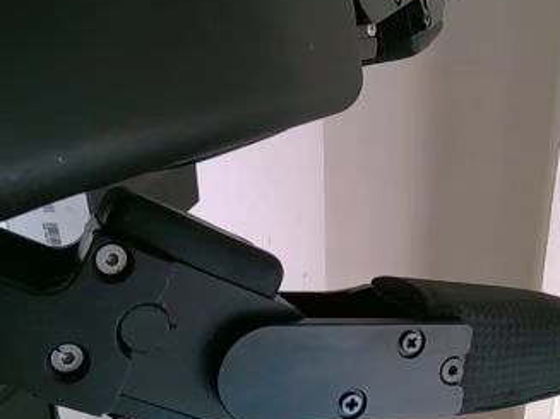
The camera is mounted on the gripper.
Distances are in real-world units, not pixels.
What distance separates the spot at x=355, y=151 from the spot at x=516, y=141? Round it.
0.11 meters.
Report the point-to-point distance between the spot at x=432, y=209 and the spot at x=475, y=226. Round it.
0.03 meters.
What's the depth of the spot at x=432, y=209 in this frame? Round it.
0.46 meters.
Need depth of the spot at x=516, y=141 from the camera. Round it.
0.42 meters.
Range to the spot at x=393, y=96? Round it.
0.44 meters.
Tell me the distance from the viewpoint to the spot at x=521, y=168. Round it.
0.43 meters.
